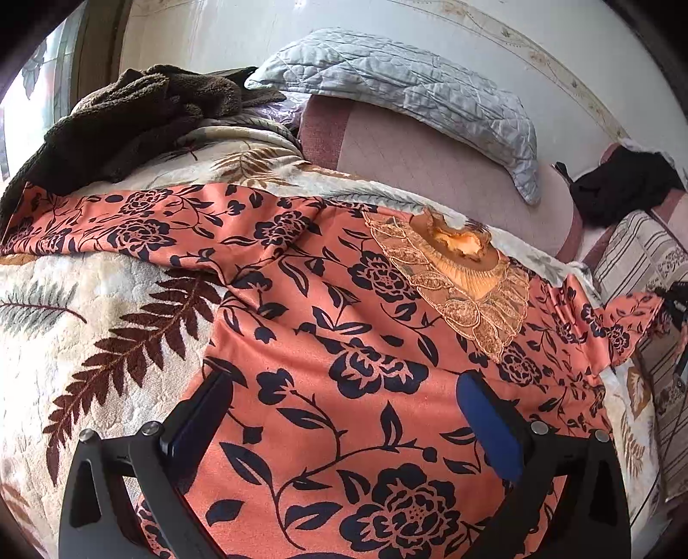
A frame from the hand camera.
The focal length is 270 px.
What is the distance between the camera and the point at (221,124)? Around 407 millimetres.
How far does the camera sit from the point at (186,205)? It's 246 millimetres away.
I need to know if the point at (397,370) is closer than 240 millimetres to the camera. Yes
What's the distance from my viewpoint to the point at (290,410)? About 148 millimetres.
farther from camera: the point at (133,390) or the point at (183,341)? That would be the point at (183,341).
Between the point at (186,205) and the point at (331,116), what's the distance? My estimate is 359 millimetres.
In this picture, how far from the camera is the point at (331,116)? Depth: 443 millimetres.
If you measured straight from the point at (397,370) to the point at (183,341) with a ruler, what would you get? 151 millimetres or so.
